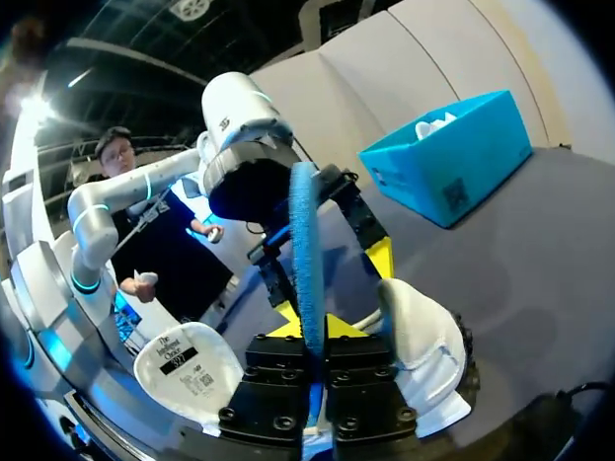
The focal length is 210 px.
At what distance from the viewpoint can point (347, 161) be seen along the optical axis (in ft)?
5.131

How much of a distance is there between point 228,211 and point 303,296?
0.459 ft

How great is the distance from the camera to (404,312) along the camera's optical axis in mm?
83

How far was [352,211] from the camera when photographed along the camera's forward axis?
18.7 centimetres

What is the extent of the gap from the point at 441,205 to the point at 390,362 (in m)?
0.270

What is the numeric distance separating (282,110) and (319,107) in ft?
0.961

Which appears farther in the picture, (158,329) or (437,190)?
(158,329)

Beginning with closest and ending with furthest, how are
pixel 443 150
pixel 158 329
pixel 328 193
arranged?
pixel 328 193 → pixel 443 150 → pixel 158 329

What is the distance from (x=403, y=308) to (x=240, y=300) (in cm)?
64.0

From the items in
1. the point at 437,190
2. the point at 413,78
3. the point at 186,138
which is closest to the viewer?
the point at 437,190

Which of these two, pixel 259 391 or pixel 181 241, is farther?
pixel 181 241

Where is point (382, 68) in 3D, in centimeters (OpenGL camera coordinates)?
(61.3, 140.1, -129.5)

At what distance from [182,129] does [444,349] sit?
6698 mm

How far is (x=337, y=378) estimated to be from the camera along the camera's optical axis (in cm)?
6.1

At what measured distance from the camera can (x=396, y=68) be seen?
1251mm

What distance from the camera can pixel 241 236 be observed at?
6.631 ft

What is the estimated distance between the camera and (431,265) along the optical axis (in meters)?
0.238

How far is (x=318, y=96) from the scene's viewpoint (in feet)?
4.738

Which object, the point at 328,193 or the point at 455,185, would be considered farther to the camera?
the point at 455,185

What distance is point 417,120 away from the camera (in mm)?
524

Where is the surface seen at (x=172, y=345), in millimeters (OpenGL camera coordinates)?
(-104, -85, -115)

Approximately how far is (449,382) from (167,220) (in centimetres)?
101.1

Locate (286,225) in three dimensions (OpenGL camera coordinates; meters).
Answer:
(-0.021, 0.005, -0.212)
